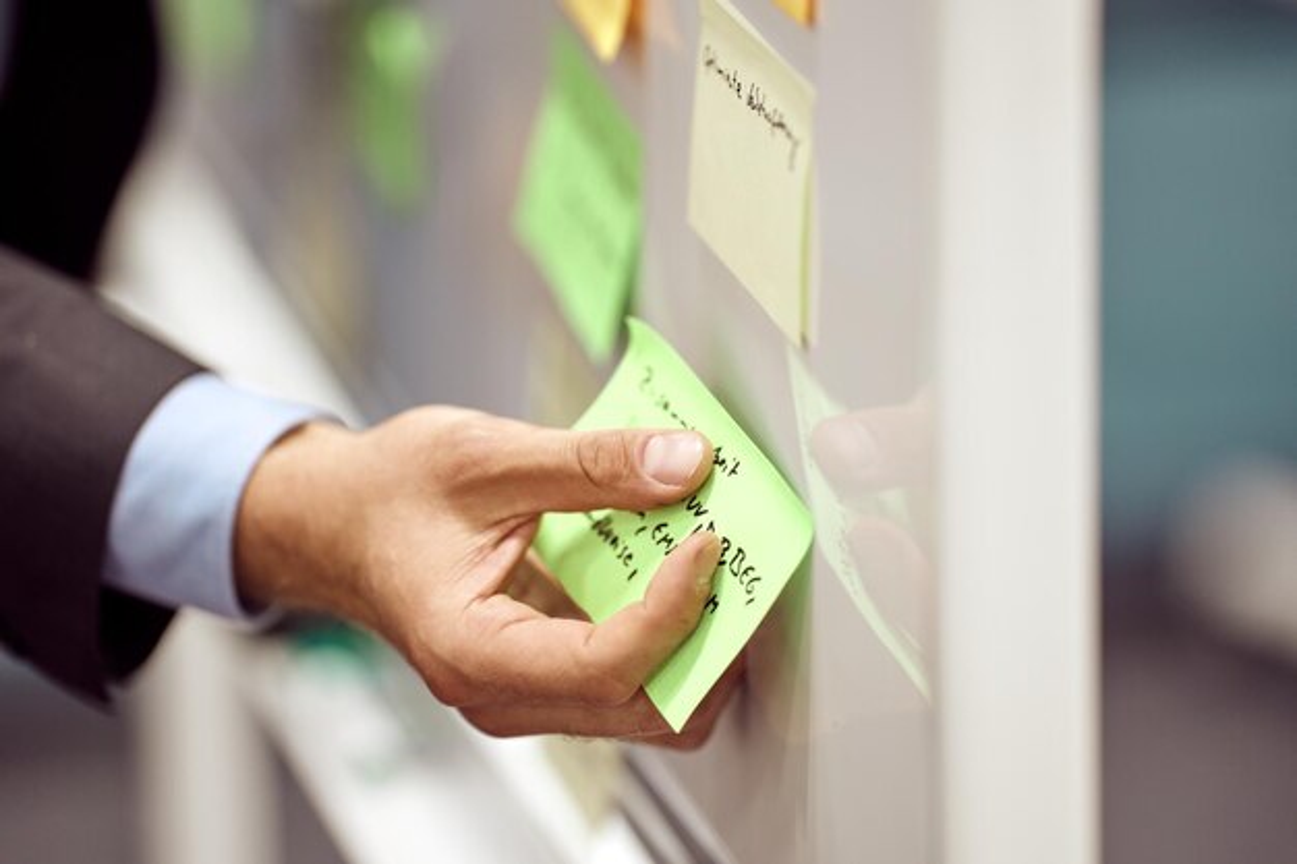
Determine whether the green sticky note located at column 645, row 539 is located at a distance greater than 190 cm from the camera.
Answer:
No.
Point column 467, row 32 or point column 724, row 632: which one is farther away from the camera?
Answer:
Point column 467, row 32.
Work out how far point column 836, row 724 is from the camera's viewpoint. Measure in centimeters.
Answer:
83.5 cm.
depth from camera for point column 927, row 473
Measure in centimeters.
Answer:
76.6 cm.
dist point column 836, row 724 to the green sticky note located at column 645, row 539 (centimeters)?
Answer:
7.7 cm.
